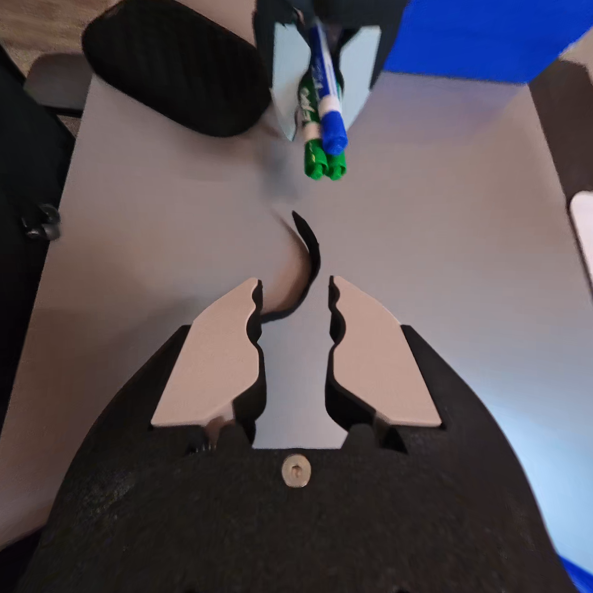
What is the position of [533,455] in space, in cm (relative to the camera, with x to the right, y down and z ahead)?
(21.4, 14.3, 22.5)

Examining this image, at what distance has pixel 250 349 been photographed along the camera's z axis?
83 mm

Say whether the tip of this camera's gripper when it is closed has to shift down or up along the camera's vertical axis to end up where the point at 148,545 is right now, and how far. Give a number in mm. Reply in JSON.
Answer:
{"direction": "down", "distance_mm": 49}

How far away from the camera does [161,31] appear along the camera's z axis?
25.5 centimetres

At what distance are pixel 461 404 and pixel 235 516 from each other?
0.060 meters

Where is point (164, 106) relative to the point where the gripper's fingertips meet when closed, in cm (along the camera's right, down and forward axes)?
(-12.9, -17.8, 10.0)

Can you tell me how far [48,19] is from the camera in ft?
3.785

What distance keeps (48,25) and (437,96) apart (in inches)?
72.52

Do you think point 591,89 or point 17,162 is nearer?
point 17,162

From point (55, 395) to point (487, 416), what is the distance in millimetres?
254

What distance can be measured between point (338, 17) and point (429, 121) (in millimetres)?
276

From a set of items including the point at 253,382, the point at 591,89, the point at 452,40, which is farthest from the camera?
the point at 591,89

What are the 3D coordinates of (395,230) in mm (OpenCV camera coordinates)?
(105, -70, 264)

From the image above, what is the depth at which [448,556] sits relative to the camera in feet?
0.130

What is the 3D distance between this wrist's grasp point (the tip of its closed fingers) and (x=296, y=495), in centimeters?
10.8

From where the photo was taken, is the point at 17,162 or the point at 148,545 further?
the point at 17,162

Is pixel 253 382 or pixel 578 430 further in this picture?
pixel 578 430

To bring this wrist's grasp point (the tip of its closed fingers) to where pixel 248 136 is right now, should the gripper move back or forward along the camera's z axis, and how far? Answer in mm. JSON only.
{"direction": "forward", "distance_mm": 120}

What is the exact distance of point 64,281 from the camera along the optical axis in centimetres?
19.9

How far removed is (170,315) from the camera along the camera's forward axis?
0.677 ft

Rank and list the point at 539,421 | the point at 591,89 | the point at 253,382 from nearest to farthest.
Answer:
1. the point at 253,382
2. the point at 539,421
3. the point at 591,89

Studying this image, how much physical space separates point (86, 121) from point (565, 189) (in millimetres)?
556

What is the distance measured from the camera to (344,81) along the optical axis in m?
0.202

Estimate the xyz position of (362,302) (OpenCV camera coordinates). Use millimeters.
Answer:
(28, 3, 106)

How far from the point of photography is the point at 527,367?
247 mm

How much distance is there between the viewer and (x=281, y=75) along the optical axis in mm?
196

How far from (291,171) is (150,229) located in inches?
5.88
